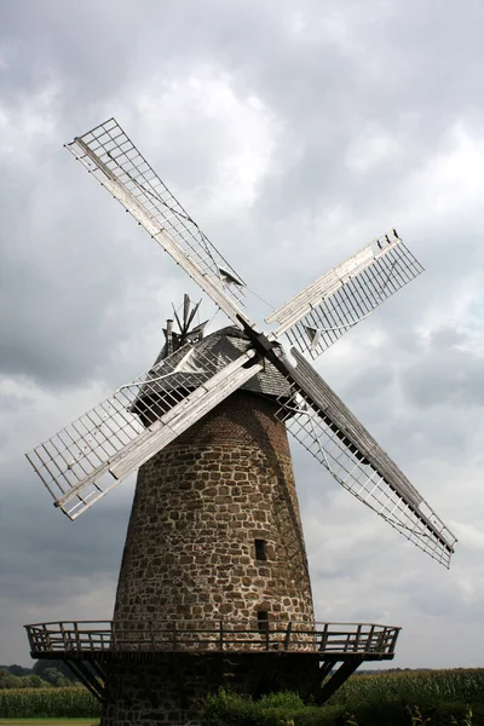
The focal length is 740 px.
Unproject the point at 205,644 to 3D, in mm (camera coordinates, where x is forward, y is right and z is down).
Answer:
(14383, -722, 5503)

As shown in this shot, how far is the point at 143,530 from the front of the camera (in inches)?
628

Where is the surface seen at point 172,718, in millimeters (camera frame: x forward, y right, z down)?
(14148, -1339, 6834)

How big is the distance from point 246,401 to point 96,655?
6.20m

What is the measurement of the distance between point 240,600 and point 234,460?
2934 millimetres

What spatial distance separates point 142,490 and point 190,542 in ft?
6.64

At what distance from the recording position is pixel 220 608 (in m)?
14.7

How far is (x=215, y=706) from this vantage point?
13.3 m

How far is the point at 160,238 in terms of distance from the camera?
55.7 feet

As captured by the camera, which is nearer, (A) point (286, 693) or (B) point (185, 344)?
(A) point (286, 693)

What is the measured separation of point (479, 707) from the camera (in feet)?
31.6

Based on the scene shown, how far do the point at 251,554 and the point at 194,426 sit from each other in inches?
120

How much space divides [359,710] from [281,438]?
7.30m

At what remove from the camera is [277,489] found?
16469 millimetres

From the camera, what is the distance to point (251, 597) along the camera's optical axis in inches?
588

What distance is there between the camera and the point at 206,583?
1484cm

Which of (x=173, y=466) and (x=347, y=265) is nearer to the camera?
(x=173, y=466)

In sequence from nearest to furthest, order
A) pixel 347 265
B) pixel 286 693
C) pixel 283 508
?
1. pixel 286 693
2. pixel 283 508
3. pixel 347 265

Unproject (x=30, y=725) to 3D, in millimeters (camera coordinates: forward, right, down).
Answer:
(30406, -8732, 14987)

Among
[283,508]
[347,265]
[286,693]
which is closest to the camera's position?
[286,693]

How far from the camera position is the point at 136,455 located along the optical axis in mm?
14570

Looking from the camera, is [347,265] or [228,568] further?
[347,265]

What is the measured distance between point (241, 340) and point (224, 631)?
671cm
